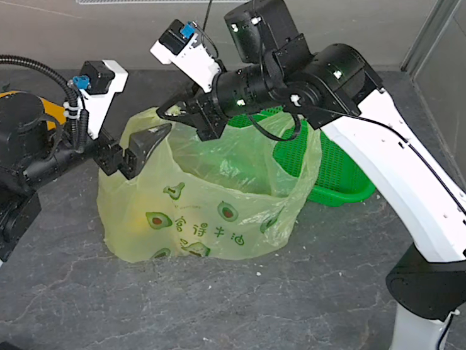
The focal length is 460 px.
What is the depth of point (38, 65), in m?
0.489
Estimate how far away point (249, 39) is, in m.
0.513
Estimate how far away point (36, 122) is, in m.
0.480
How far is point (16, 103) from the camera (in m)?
0.488
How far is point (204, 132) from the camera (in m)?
0.576
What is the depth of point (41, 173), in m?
0.533
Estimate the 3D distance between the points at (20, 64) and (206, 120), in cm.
22.7
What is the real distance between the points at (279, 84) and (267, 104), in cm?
5.8
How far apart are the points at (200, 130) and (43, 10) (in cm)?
69.4
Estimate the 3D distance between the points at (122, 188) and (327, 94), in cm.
41.0
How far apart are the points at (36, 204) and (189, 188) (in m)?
0.281
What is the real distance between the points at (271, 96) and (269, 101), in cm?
5.2
